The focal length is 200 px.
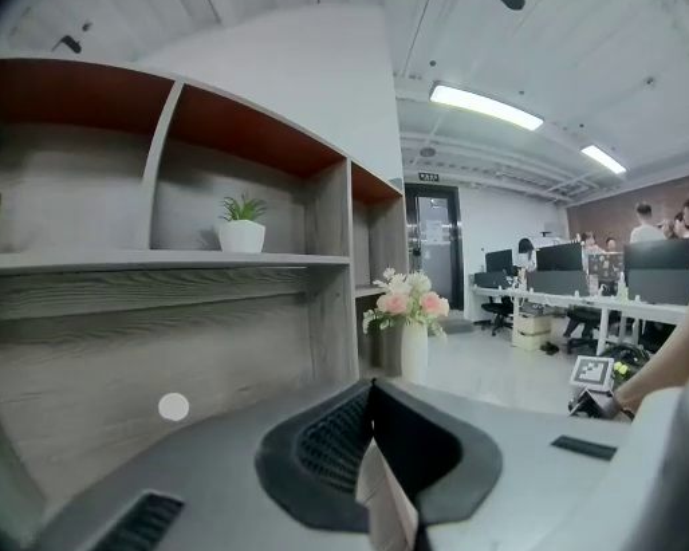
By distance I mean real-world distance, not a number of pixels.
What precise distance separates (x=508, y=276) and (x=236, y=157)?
3.17m

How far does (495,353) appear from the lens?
6.547ft

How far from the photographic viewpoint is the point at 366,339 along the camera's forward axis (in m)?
0.62

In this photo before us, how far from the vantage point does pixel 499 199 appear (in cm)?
320.0

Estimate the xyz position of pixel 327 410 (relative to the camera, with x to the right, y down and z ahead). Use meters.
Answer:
(-0.008, 0.054, 0.072)

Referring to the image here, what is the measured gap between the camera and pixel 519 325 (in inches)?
79.36

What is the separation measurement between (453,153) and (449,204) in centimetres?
116.6

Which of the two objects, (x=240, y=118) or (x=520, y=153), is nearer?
(x=240, y=118)

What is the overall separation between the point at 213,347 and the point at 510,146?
12.136 ft

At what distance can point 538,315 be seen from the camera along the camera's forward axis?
1809mm

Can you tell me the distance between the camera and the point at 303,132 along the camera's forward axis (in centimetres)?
29.7

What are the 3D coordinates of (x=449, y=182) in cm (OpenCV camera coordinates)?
(188.6, -171.7, 321.6)

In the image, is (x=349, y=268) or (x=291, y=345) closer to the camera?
(x=349, y=268)

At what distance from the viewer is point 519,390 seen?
1.19 m

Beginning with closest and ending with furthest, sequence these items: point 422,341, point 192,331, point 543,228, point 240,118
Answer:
1. point 240,118
2. point 192,331
3. point 422,341
4. point 543,228

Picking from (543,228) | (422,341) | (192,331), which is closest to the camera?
(192,331)

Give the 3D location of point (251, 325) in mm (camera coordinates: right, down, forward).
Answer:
(-177, 92, 364)

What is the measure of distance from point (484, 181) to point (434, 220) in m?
1.19

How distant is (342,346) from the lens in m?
0.40

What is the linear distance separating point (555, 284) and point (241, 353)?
2617mm

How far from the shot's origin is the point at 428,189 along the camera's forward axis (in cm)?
337.8

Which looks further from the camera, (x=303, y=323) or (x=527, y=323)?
(x=527, y=323)

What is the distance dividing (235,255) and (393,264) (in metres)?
0.46
